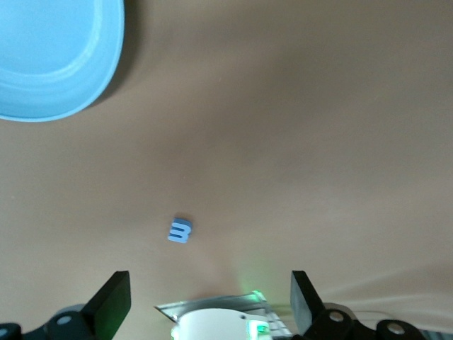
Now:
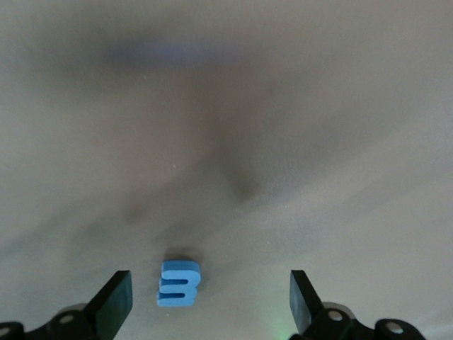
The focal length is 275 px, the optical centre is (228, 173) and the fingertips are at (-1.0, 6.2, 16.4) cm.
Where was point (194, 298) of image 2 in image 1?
[186, 239]
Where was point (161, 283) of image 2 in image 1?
[171, 228]
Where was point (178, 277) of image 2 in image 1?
[180, 227]
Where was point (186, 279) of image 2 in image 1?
[183, 229]
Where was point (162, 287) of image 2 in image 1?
[171, 230]
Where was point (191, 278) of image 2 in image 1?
[186, 229]
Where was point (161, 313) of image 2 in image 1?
[169, 243]
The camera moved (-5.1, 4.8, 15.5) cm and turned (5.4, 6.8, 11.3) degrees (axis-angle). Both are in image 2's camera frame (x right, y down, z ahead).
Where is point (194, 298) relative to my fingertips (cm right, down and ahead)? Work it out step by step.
Match in image 1: (186, 239)
Lens distortion: small
With the camera's turn undone = (186, 239) rotated by (-5.4, -6.8, -11.3) degrees = (168, 280)
Disparity in x = 168 - 194 = -26 px
Pixels from centre = 168 - 228 = -60 px
Depth = (focal length * move right - pixels from centre * move ahead) / disparity = (275 * (-5.1) - (-60) * 15.5) / (-26) = (-1402.5 - (-930)) / (-26) = -472.5 / (-26) = 18.2 cm
Right of the camera = (x - centre x) * depth / focal length = (194 - 228) * 18.2 / 275 = -2.3 cm
Down from the camera = (y - centre y) * depth / focal length = (298 - 173) * 18.2 / 275 = 8.3 cm
From the fingertips = (right, down, depth) - fingertips = (-2.3, 8.3, 18.2) - (-1.0, 6.2, 16.4) = (-1.3, 2.1, 1.8) cm
If I closed now, would that point be between the fingertips? no
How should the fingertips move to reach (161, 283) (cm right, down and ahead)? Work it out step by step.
Match in image 1: (171, 228)
Lens distortion: small
With the camera's turn undone = (171, 228) rotated by (-5.4, -6.8, -11.3) degrees = (150, 272)
Disparity in x = 150 - 161 = -11 px
Pixels from centre = 150 - 228 = -78 px
Depth = (focal length * move right - pixels from centre * move ahead) / disparity = (275 * (-5.1) - (-78) * 15.5) / (-11) = (-1402.5 - (-1209)) / (-11) = -193.5 / (-11) = 17.6 cm
Right of the camera = (x - centre x) * depth / focal length = (161 - 228) * 17.6 / 275 = -4.3 cm
Down from the camera = (y - centre y) * depth / focal length = (283 - 173) * 17.6 / 275 = 7.0 cm
From the fingertips = (right, down, depth) - fingertips = (-4.3, 7.0, 17.6) - (-1.0, 6.2, 16.4) = (-3.3, 0.8, 1.2) cm
If I closed now, would that point be between the fingertips? maybe
